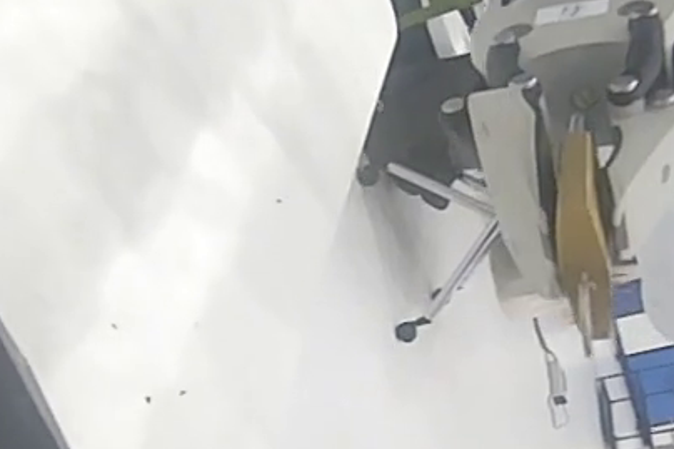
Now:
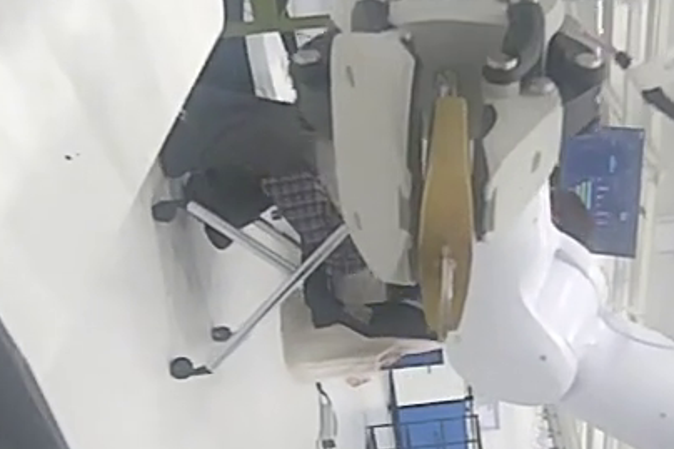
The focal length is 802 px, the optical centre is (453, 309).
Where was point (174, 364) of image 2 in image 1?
[398, 329]
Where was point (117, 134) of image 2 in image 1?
[316, 165]
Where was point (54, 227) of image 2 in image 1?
[277, 263]
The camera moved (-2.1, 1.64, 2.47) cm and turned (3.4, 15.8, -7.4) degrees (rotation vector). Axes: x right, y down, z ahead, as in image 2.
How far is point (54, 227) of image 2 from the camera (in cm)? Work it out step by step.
In image 1: (277, 263)
Lens distortion: small
With the camera's turn undone = (277, 263) rotated by (-3.4, -15.8, 7.4) degrees = (30, 269)
Parallax in y = 269 - 227 = 42 px
Pixels from centre = 269 - 309 = -40 px
Depth = (focal length · move down - pixels from centre · move ahead) / parallax = (802 · 1.64 - (-40) · 2.47) / 42 = (1315.28 - (-98.8)) / 42 = 1414.08 / 42 = 33.7 cm
